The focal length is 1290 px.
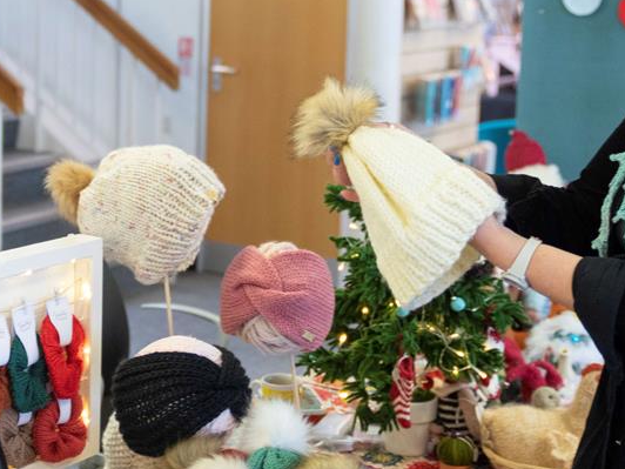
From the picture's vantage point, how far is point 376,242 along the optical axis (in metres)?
1.49

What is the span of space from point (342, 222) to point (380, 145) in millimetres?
4614

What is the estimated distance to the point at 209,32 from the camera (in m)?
6.41

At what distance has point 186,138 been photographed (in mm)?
6500

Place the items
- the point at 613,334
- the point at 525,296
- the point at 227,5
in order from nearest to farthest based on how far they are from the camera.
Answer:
the point at 613,334 < the point at 525,296 < the point at 227,5

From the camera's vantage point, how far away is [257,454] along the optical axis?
5.06ft

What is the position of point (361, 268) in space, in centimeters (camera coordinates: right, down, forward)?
(8, 5, 208)

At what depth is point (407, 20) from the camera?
6479 mm

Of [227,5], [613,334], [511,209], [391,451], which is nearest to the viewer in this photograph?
[613,334]

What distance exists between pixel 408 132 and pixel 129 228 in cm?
43

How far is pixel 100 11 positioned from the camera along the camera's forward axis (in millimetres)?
6192

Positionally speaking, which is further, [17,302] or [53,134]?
[53,134]

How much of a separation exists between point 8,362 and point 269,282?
1.44ft

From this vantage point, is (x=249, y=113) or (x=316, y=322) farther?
(x=249, y=113)

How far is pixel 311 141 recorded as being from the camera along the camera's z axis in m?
1.52

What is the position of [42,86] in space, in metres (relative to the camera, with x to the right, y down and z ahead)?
(-1.41, -0.78, 6.68)

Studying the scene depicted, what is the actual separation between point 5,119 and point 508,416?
16.8ft

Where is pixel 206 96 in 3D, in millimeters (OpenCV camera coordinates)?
(-535, -692, 6466)

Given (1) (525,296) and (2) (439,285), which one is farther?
(1) (525,296)

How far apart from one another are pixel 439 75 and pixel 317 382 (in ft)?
15.8

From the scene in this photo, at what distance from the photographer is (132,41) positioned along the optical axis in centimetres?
623

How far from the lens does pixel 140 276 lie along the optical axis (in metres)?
1.79

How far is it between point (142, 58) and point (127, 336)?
13.0 feet
